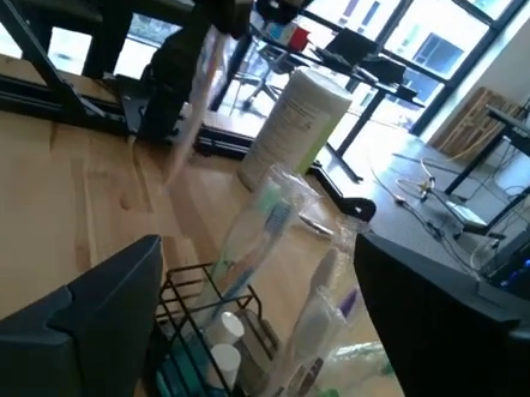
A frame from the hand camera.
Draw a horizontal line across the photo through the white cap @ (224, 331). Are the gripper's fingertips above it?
Yes.
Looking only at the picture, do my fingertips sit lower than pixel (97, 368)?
No.
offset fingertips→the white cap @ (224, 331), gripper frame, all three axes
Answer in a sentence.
The move that takes the tool tip to the white cap @ (224, 331), in its own frame, is 1.3 cm to the left, 15.2 cm down and 13.6 cm forward.
